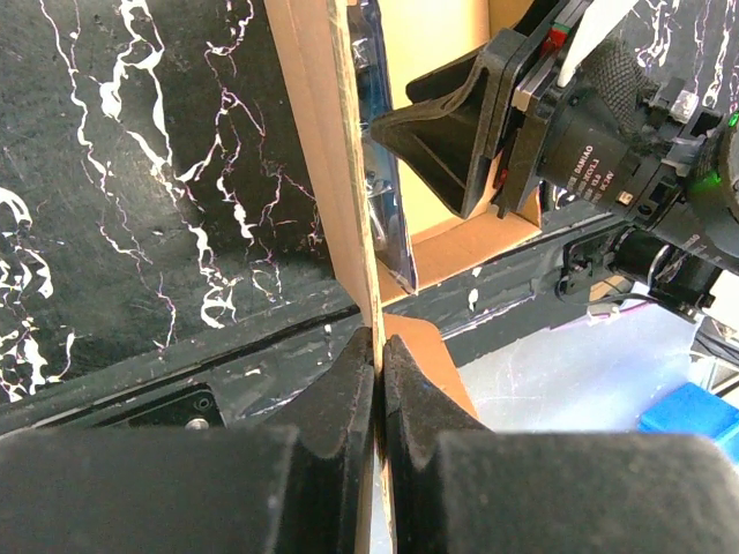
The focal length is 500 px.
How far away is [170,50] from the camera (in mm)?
318

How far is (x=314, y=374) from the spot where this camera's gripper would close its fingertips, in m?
0.344

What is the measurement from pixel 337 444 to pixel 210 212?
331 millimetres

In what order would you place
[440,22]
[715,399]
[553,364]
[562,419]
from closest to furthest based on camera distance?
1. [440,22]
2. [553,364]
3. [562,419]
4. [715,399]

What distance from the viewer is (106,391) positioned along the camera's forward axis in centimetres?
39.3

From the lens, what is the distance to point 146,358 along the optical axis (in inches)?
15.59

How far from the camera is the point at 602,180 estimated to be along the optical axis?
0.709ft

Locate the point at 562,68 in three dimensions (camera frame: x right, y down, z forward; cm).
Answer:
(7.6, -8.2, 19.4)

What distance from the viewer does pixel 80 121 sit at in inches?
12.29

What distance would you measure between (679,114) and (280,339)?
347 mm

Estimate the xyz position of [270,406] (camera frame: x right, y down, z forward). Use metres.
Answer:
(-0.092, 0.122, 0.471)

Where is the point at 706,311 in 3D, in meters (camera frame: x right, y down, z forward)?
(0.345, 0.035, 0.494)

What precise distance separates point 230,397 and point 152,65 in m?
0.274

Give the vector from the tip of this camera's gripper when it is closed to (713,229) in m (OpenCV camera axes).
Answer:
(0.133, -0.038, 0.041)

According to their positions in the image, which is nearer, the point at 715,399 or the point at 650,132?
the point at 650,132

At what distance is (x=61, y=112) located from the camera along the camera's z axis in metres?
0.306

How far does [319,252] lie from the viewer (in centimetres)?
42.7

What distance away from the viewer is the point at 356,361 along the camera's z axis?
0.115 m

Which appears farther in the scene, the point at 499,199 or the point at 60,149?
the point at 60,149

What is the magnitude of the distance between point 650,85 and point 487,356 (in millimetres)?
418

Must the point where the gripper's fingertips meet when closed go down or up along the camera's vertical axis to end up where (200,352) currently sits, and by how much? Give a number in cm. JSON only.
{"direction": "down", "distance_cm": 4.3}

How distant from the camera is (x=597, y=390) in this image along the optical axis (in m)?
0.741

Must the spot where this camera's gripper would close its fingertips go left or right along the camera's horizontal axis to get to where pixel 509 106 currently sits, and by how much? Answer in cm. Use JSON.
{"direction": "right", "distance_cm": 5.5}

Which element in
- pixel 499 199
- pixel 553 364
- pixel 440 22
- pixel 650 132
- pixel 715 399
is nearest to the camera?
pixel 650 132

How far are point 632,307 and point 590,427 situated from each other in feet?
0.723

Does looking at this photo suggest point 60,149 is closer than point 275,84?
Yes

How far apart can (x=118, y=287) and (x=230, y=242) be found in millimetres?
85
